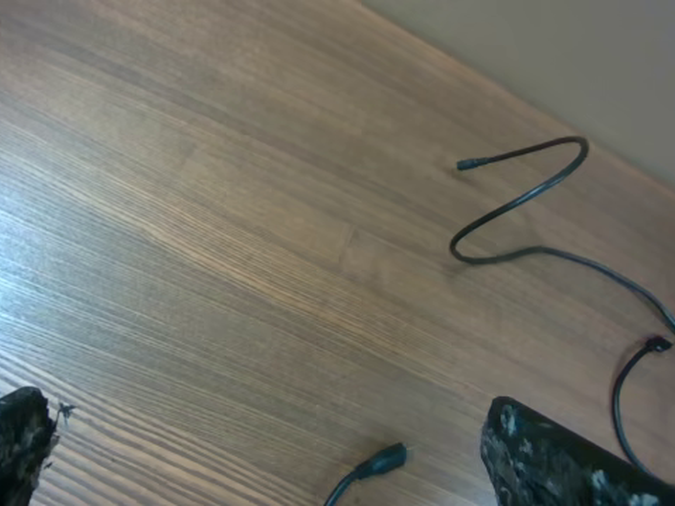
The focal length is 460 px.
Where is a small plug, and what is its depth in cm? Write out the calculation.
Pixel: (388, 458)
Endpoints: (354, 476), (407, 450)
Span in the image = sqrt((407 - 354)^2 + (476 - 450)^2) = 59 px
True span: about 4.6 cm
Distance = focal length * true span / span in the image = 460 * 4.6 / 59 = 35.9 cm
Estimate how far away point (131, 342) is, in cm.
34.0
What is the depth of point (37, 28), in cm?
40.4
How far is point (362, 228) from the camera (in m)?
0.432
